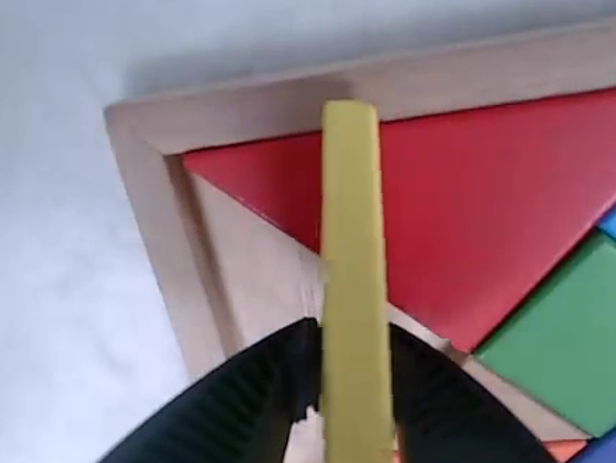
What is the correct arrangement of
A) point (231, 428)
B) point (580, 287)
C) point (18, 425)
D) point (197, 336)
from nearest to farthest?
point (231, 428), point (580, 287), point (197, 336), point (18, 425)

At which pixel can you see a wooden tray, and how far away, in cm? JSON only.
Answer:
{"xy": [151, 239], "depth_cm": 13.1}

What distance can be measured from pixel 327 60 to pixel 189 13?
0.083 feet

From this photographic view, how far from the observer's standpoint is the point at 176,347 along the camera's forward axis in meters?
0.15

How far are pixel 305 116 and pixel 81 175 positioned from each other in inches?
1.90

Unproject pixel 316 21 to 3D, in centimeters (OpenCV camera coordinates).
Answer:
(0.2, -3.6, 10.9)

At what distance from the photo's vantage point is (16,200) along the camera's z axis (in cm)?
13.5

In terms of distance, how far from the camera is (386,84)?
0.11 m

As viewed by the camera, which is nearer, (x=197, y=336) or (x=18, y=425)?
(x=197, y=336)

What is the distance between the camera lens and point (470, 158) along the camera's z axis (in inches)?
4.32

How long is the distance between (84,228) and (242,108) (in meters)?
0.05

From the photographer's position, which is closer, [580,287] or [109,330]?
[580,287]

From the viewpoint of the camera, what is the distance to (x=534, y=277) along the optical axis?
0.385 feet

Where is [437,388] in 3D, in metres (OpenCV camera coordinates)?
(0.021, 0.025, 0.101)

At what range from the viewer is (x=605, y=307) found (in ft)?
0.38

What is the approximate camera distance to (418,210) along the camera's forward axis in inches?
4.55

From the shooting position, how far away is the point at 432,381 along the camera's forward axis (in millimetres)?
102
